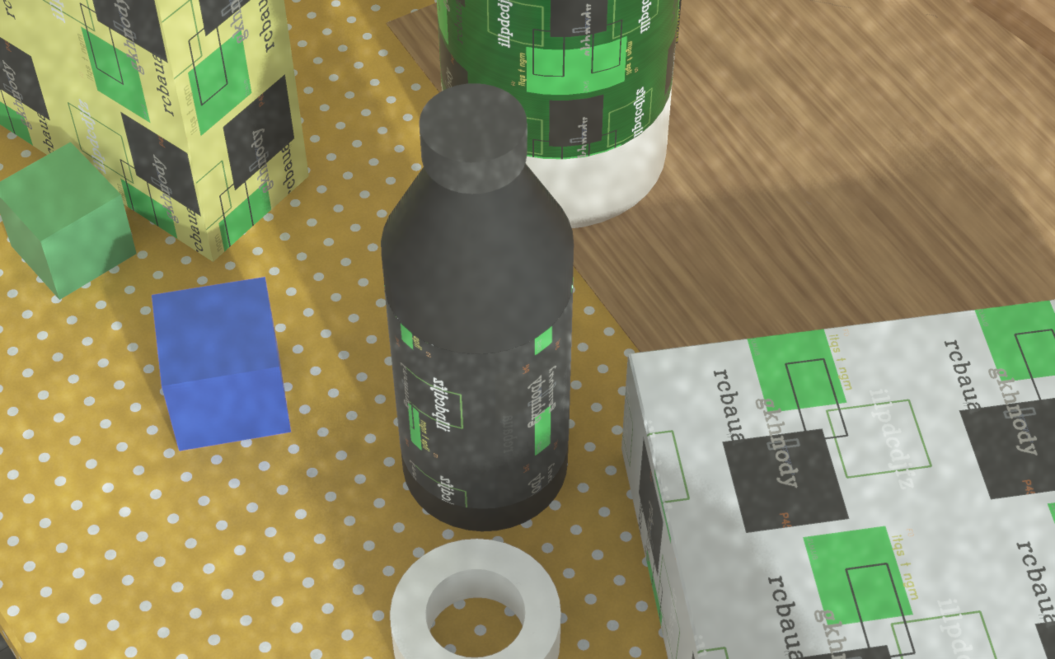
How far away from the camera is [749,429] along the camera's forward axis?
1.972ft

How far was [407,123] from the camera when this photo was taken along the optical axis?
0.761 metres

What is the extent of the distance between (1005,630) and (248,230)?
1.070 feet

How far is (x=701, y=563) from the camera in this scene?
57.2 centimetres

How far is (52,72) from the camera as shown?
0.697m

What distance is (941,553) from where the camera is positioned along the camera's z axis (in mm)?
574

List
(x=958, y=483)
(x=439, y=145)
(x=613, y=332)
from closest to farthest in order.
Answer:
(x=439, y=145), (x=958, y=483), (x=613, y=332)

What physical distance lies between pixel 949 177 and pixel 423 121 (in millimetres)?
290

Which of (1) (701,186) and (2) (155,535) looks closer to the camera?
(2) (155,535)

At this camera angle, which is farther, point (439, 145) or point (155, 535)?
point (155, 535)

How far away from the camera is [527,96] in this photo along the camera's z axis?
0.670m

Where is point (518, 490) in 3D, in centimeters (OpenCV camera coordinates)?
(-0.3, 5.4, 63.1)

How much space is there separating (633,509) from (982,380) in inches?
4.95

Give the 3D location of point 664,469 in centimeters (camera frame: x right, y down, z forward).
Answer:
(4.3, 4.4, 59.2)

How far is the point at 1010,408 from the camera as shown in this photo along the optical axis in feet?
1.987

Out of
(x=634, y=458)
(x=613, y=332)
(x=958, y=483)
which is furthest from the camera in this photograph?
(x=613, y=332)

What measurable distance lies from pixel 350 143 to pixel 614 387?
0.514 ft

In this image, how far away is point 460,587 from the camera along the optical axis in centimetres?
62.4

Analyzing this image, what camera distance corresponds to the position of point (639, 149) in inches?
27.89

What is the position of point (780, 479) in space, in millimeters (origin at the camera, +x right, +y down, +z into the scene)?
(79, 47, 590)

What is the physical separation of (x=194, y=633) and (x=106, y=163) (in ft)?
0.642

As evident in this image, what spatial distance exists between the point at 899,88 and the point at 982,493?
0.778 ft

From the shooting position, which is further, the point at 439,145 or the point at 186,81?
the point at 186,81
